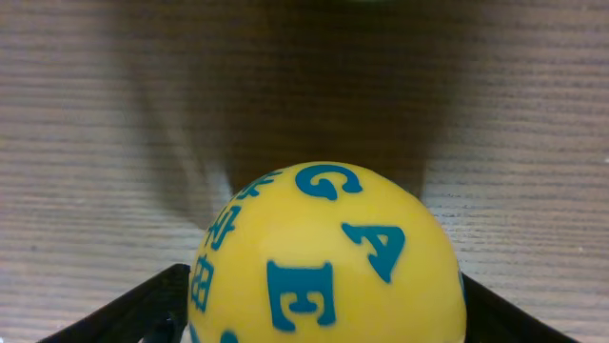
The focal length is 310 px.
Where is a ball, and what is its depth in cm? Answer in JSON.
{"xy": [326, 265], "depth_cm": 5.5}
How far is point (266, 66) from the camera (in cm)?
8.6
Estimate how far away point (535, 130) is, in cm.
9.4
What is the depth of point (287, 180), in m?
0.068
